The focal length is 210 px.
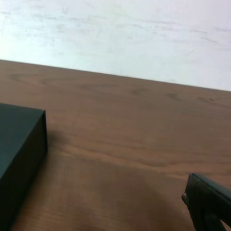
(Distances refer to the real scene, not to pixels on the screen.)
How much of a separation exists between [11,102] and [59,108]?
10.7cm

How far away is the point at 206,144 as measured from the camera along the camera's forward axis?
0.406 metres

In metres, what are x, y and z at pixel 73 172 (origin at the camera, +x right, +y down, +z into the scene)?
(-0.063, 0.085, 0.304)

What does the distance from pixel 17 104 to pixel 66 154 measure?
0.183 meters

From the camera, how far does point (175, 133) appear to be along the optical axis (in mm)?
421

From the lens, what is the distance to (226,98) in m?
0.571

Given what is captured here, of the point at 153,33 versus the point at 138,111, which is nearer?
the point at 138,111

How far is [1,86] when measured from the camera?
47.7 centimetres

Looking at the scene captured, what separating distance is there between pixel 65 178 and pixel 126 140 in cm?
13.5

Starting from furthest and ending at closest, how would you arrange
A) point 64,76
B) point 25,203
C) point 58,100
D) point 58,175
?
1. point 64,76
2. point 58,100
3. point 58,175
4. point 25,203

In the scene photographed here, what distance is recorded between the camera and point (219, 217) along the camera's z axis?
0.261 ft

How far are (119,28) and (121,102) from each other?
19.1 cm

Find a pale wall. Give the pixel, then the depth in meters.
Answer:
(138, 32), 0.527 meters

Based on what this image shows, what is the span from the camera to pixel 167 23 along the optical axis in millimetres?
510

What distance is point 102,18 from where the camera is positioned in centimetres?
51.7

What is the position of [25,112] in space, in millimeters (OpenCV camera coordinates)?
(-123, -4, 272)

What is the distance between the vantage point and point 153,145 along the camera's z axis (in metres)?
0.382

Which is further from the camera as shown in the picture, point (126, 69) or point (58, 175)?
point (126, 69)
